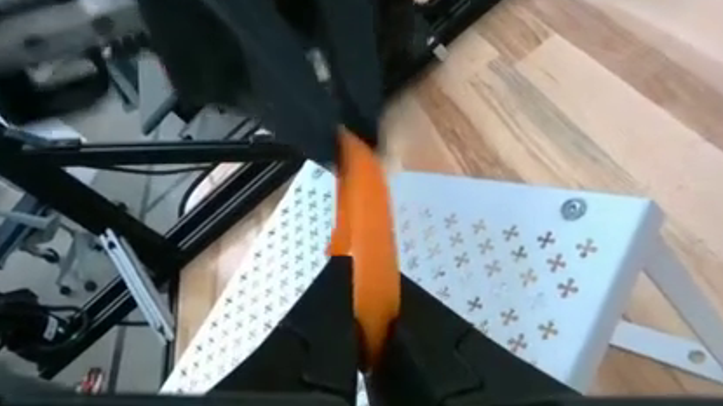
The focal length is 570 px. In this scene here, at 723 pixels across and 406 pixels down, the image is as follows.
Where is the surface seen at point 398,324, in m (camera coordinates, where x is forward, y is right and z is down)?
(0.077, 0.005, 0.016)

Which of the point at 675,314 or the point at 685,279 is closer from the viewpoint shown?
the point at 685,279

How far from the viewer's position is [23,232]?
3.201m

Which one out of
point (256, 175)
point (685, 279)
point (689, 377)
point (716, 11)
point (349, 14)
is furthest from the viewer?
point (256, 175)

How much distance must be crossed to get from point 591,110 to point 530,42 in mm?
120

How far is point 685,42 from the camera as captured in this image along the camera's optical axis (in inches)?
16.23

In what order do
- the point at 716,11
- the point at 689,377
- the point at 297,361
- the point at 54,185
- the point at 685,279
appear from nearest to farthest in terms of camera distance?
the point at 297,361
the point at 685,279
the point at 689,377
the point at 716,11
the point at 54,185

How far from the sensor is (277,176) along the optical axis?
0.662 metres

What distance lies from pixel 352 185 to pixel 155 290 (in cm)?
61.1

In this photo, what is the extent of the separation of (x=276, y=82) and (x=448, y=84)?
0.463 metres

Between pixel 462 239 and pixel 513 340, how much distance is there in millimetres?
53

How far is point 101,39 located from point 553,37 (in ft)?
1.421

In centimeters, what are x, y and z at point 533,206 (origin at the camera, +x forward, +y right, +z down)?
(23.1, 6.7, 0.1)

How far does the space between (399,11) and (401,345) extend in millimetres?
118

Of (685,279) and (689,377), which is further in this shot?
(689,377)

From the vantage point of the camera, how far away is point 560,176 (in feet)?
1.361

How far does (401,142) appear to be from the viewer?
0.562 meters

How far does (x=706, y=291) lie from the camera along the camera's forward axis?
0.313 meters

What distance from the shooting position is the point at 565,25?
504 millimetres

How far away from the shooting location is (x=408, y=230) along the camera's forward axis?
0.888ft

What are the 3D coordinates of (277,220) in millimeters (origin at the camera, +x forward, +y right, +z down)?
(352, -53, 11)

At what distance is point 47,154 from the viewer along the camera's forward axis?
0.578m

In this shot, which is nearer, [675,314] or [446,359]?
[446,359]
